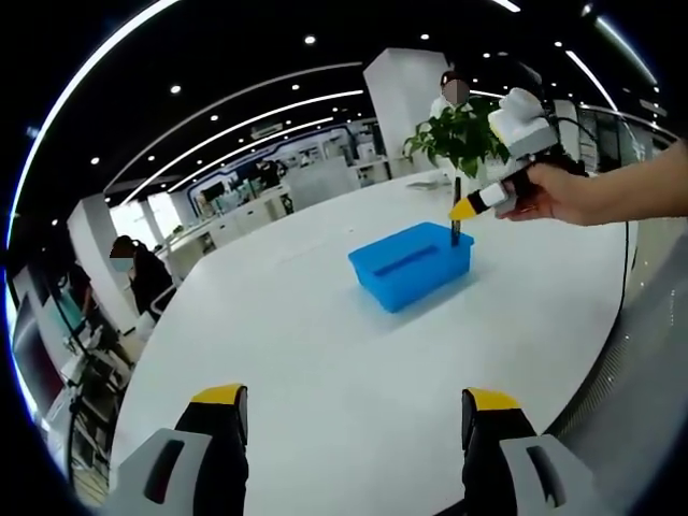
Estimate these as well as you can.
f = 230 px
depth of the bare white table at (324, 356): 275mm
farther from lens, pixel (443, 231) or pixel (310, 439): pixel (443, 231)
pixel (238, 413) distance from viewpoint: 75mm
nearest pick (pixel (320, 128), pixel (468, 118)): pixel (468, 118)
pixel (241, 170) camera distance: 4243mm
